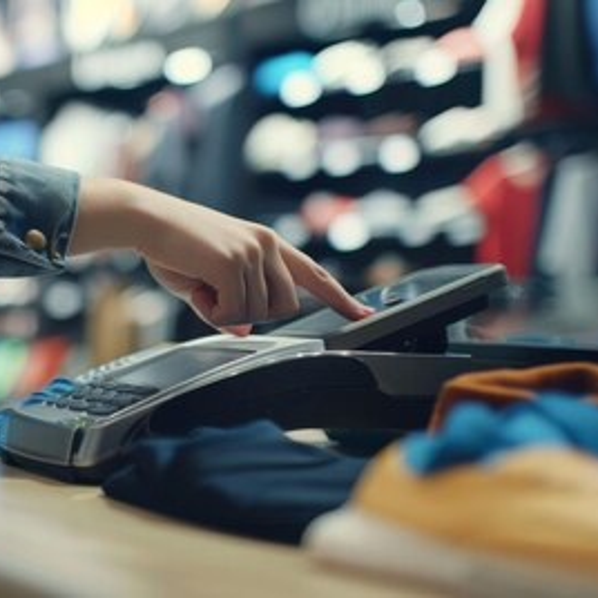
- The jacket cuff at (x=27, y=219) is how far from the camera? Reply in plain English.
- Looking through the camera, the jacket cuff at (x=27, y=219) is about 94.6 cm away.
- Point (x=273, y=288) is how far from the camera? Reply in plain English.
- Looking through the camera, point (x=273, y=288) is about 98.5 cm away.
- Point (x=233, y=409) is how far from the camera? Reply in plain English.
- Looking through the camera, point (x=233, y=409) is about 95.7 cm away.
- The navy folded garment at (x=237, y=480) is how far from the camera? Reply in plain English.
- Looking through the camera, the navy folded garment at (x=237, y=480) is about 79.9 cm away.
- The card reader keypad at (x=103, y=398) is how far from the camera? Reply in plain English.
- Looking through the camera, the card reader keypad at (x=103, y=398) is about 96.2 cm away.
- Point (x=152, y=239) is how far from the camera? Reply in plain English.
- Looking through the camera, point (x=152, y=239) is about 95.9 cm away.
